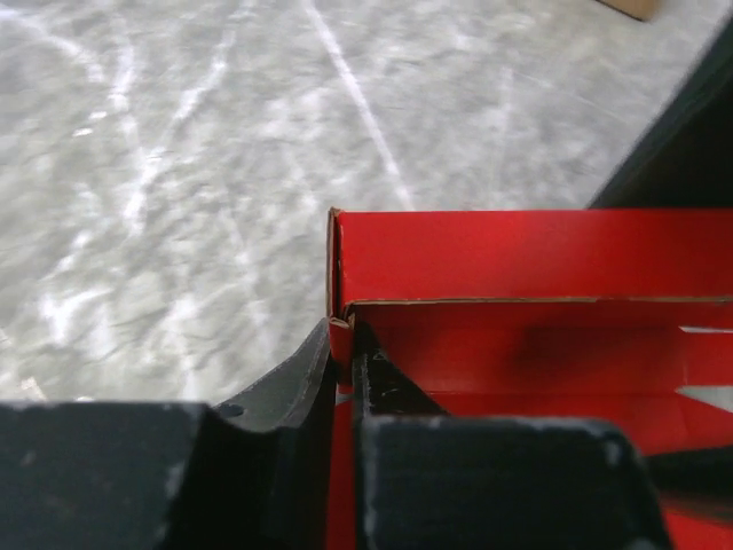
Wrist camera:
How far is the surface at <297, 419> located from the surface at <639, 172>? No need to be exact.
9 centimetres
For the surface at <52, 316> and the surface at <639, 172>, whose distance to the camera is larger?
the surface at <52, 316>
The surface at <315, 79> is how far from the camera? No need to be exact.
22 centimetres
What depth does the camera see the surface at <519, 509> at? No need to be exact.
3 centimetres
What's the distance to the surface at <267, 144> from the camera position? No need to be exact.
20 centimetres
Using depth, how far is the surface at <52, 316> from the surface at <267, 144>? No need to be exact.
11 centimetres
